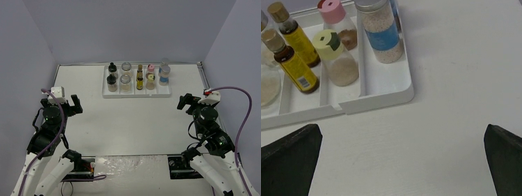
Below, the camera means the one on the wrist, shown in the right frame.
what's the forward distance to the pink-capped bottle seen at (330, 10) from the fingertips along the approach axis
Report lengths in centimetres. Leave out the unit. 37.1
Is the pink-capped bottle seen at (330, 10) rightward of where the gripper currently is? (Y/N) N
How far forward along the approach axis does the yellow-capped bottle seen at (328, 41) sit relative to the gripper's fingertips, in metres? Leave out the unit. 0.292
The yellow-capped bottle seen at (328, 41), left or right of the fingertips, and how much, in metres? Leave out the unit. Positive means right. -0.126
